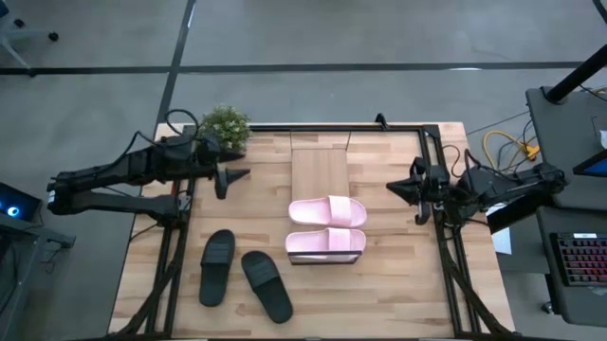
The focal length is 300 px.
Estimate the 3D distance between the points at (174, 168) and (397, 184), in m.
0.538
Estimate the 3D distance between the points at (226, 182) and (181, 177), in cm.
10.9
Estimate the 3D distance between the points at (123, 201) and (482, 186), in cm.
91.3
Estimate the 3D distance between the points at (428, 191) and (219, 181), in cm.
50.2
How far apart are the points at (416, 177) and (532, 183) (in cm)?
29.6
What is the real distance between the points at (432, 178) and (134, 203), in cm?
80.0
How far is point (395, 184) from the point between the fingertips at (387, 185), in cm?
1.9
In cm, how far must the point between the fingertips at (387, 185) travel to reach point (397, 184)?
2.6
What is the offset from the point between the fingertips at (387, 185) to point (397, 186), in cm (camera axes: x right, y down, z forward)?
2.3, 0.2, -1.3
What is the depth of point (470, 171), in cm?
68.2
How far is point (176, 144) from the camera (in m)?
0.643
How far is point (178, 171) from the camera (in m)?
0.701
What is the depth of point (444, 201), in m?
0.748
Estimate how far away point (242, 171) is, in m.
0.771
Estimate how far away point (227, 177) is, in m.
0.712
